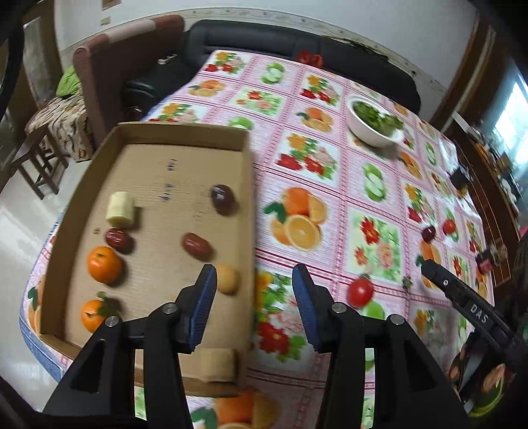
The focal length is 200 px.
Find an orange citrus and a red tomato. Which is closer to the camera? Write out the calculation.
Orange citrus: at (303, 234), depth ≈ 23.3 cm
Red tomato: at (360, 292), depth ≈ 18.1 cm
Depths: 18.1 < 23.3
Answer: red tomato
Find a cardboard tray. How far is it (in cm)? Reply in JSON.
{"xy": [169, 166], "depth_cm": 25.0}
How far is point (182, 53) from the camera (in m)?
1.09
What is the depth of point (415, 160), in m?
0.38
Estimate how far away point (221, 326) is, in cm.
16.5
